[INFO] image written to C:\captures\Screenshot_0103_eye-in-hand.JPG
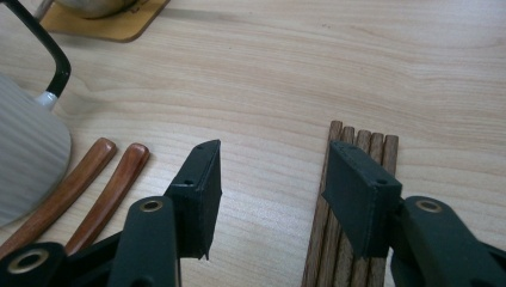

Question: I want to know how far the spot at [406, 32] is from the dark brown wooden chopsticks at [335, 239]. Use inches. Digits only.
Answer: 6.5

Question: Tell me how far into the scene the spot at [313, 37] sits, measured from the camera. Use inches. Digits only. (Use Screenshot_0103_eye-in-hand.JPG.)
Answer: 8.1

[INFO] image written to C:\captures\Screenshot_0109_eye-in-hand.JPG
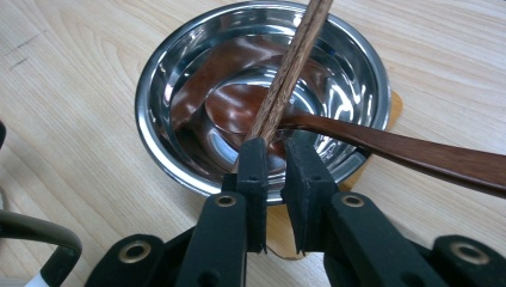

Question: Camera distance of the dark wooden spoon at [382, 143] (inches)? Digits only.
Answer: 4.3

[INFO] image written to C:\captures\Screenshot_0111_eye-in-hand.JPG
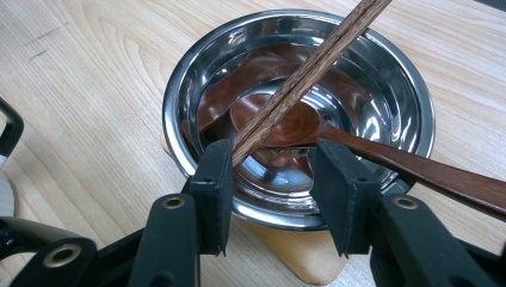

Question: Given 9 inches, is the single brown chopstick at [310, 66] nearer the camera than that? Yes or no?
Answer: yes

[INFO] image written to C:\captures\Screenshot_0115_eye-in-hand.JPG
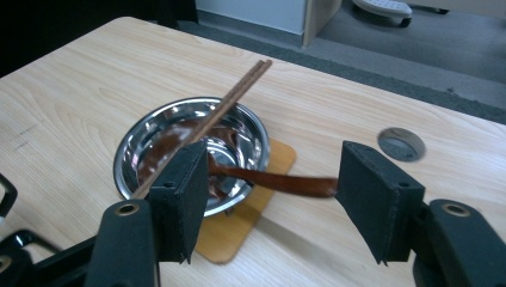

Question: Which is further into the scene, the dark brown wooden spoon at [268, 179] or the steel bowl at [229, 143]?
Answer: steel bowl

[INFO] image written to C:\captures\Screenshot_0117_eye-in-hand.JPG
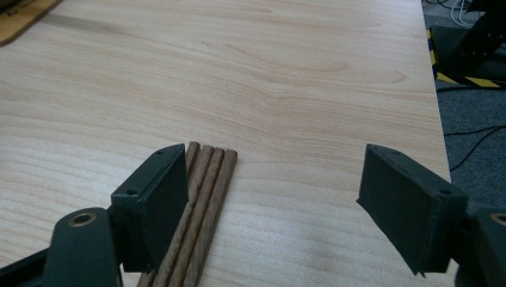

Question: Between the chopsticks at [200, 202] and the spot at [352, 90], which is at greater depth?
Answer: spot at [352, 90]

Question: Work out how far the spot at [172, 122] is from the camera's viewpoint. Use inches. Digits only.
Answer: 6.9

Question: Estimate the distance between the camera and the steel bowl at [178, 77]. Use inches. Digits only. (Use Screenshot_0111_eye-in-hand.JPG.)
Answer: 5.6

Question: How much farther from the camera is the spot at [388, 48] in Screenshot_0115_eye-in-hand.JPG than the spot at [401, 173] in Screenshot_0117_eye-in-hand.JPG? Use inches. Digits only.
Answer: 54.1

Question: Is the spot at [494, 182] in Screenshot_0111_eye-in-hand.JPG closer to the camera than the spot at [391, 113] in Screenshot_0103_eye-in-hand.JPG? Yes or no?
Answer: yes

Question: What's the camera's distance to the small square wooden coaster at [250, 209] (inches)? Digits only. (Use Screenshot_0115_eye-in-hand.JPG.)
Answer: 9.4

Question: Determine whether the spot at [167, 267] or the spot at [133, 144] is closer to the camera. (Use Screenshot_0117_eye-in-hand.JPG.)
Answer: spot at [167, 267]

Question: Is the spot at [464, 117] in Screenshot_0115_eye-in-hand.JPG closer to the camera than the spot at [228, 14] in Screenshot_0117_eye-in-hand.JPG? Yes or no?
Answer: no

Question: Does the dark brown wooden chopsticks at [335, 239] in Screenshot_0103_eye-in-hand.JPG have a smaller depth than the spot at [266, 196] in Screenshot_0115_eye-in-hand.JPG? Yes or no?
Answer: yes

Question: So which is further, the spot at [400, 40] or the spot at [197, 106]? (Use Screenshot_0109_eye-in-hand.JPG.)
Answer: spot at [400, 40]

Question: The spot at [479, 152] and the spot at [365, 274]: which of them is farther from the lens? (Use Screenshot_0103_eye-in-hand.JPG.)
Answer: spot at [479, 152]

